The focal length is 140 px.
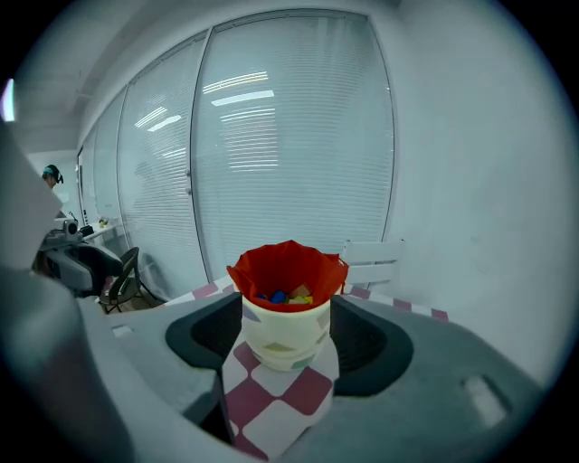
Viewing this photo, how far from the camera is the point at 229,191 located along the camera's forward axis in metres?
0.677

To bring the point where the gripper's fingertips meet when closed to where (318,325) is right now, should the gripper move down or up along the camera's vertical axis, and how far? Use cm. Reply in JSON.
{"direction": "down", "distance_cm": 7.8}

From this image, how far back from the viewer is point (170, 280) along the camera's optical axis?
96.4cm

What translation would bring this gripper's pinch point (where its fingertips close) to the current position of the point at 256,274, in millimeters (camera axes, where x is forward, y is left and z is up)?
(148, 53, -34)

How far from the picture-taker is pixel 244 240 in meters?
0.748

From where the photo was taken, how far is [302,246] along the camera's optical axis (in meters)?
0.292

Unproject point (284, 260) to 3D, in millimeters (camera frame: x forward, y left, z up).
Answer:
(297, 6, -69)

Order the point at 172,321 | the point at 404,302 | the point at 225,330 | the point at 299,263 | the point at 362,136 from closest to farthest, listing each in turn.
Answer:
the point at 172,321, the point at 225,330, the point at 299,263, the point at 404,302, the point at 362,136

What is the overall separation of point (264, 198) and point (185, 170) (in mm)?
510

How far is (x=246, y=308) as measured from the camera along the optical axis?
0.164 metres

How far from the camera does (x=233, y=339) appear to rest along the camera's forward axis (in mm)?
71

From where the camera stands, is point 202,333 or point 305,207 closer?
point 202,333

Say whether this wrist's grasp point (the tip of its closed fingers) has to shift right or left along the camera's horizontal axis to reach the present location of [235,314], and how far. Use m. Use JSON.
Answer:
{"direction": "left", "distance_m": 0.026}

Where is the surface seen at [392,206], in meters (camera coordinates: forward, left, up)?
(0.575, -0.518, 0.114)

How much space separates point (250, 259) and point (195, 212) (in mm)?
692

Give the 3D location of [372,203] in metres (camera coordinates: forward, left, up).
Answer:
(0.598, -0.413, 0.125)

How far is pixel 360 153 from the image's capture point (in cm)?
53.7

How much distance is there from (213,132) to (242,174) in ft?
0.992

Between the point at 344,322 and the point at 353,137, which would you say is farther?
the point at 353,137

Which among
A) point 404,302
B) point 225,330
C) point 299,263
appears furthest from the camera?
point 404,302

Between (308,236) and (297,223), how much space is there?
0.089m

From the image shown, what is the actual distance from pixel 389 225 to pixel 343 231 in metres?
0.248

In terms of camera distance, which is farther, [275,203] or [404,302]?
[275,203]

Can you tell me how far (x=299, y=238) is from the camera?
0.703m

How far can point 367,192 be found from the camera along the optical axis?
1.923 ft

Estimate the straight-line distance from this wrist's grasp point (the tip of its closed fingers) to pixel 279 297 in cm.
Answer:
21.0

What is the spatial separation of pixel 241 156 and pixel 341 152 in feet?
1.582
